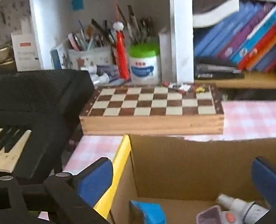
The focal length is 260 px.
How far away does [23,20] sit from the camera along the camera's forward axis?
2.520ft

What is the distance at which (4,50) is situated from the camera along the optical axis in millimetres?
818

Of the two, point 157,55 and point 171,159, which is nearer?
point 171,159

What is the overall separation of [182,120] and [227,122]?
0.109 metres

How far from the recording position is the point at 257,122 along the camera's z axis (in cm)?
50.4

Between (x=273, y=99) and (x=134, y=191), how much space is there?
0.484 metres

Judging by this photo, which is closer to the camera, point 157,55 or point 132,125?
point 132,125

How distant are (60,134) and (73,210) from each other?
0.460 metres

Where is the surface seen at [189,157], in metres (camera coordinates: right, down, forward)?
(0.062, 0.056, 0.312)

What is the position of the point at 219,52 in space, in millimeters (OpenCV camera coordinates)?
(206, -152, 629)

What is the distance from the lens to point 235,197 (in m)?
0.333

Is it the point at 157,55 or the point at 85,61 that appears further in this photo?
the point at 85,61

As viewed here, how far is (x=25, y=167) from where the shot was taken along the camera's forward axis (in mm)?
439

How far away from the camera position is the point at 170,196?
35.5 cm

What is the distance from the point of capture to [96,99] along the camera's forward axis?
1.857 feet

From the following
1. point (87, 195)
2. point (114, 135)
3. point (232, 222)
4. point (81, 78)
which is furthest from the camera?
point (81, 78)

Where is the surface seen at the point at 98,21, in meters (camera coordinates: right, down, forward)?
(-0.140, -0.300, 0.834)

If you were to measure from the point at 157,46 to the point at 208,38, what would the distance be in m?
0.141

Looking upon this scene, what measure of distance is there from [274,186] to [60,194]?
89 millimetres

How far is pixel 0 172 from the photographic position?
1.430 feet

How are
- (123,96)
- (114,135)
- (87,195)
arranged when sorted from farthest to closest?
(123,96) > (114,135) > (87,195)

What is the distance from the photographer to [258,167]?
0.122m
